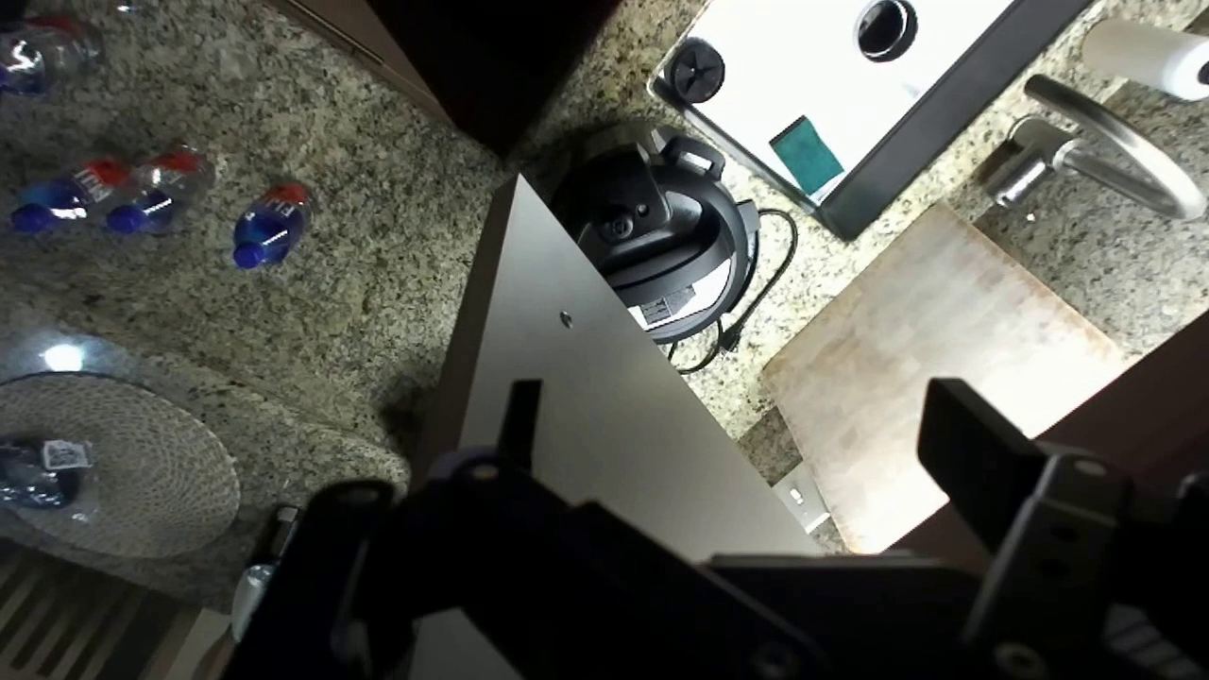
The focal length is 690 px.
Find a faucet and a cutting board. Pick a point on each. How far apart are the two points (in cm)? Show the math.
Faucet: at (1047, 152), depth ≈ 90.6 cm
Cutting board: at (942, 314), depth ≈ 92.0 cm
Difference across the image ≈ 24.9 cm
Depth difference = 92.0 − 90.6 = 1.4 cm
Straight-line distance = √(difference across the image² + depth difference²) = √(24.9² + 1.4²) = 24.9 cm
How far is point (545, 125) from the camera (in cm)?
93.1
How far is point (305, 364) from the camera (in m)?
1.121
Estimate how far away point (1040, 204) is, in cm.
94.0
